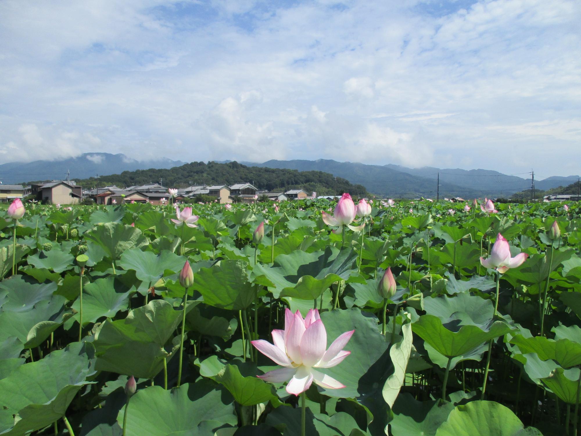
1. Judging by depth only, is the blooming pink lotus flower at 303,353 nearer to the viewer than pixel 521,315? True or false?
True
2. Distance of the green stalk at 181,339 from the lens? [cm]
~113.7 centimeters
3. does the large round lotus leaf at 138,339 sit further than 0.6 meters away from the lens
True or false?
True
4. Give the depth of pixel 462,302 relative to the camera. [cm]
~121.4 centimeters
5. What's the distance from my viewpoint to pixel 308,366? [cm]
~106.7 centimeters
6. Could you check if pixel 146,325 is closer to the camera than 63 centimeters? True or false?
False
